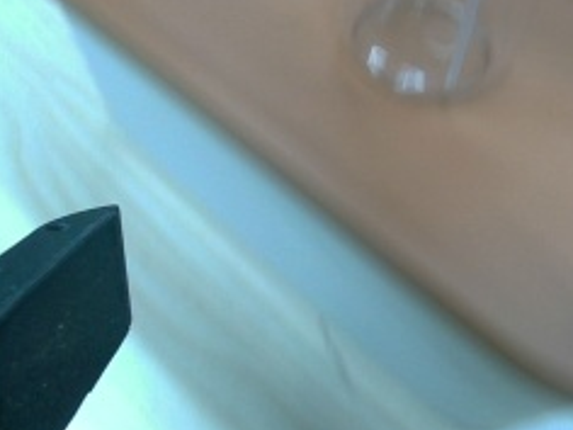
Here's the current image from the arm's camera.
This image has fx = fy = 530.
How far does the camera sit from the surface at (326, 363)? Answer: 21.0cm.
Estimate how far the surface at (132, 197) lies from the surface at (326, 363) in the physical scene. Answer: 11.5cm.
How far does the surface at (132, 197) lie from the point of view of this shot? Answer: 24.7cm.
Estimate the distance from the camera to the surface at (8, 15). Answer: 30.7cm.
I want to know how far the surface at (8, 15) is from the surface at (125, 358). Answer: 21.6cm.
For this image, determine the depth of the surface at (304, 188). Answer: 14.1cm.
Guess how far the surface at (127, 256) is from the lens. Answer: 23.2cm.
